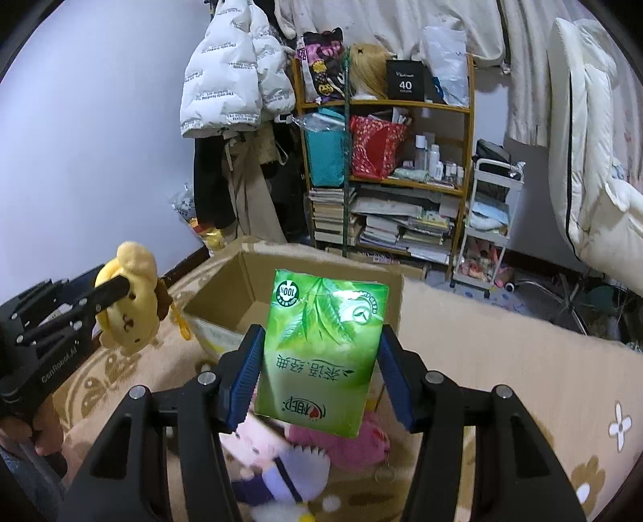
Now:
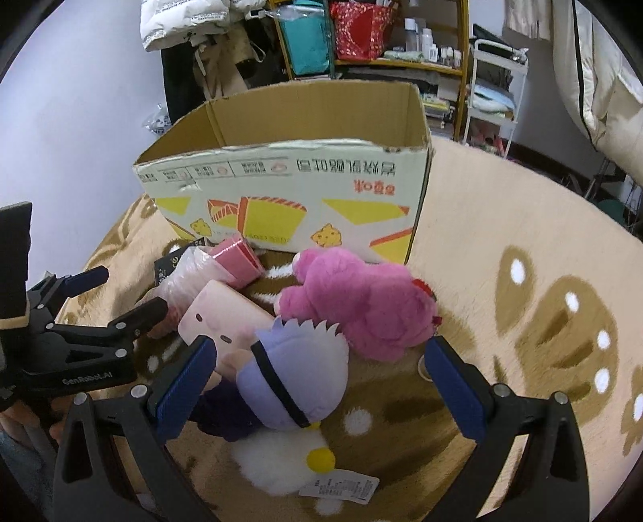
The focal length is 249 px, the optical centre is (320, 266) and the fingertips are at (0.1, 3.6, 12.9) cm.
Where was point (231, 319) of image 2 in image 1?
[259, 439]
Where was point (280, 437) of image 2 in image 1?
[283, 507]
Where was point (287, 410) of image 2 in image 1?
[291, 491]
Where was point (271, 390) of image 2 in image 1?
[283, 480]
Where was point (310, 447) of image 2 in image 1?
[300, 514]
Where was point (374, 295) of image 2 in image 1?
[348, 437]
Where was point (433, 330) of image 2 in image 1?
[385, 456]
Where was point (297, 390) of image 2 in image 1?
[298, 482]
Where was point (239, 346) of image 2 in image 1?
[264, 456]
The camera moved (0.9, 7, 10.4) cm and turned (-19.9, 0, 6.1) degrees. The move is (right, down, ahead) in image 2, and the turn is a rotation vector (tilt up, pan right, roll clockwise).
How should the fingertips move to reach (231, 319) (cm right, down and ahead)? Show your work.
Same point in image 1: (259, 439)
Lens distortion: too large to triangulate
Depth by eye ~ 14.9 cm
Right of the camera ~ -5.6 cm
Down from the camera ~ 3.4 cm
Offset = (right, down, depth) - fingertips = (-5.6, 3.4, 14.9) - (0.1, 3.6, 12.9) = (-5.7, -0.2, 2.0) cm
Is that point where the fingertips would close? no
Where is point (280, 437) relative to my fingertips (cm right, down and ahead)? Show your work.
Same point in image 1: (283, 507)
Lens distortion: too large to triangulate
Depth by eye ~ 12.2 cm
Right of the camera ~ -2.4 cm
Down from the camera ~ 10.2 cm
Offset = (right, down, depth) - fingertips = (-2.4, 10.2, 12.2) - (0.1, 3.6, 12.9) = (-2.5, 6.6, -0.7) cm
Is that point where the fingertips would close? no
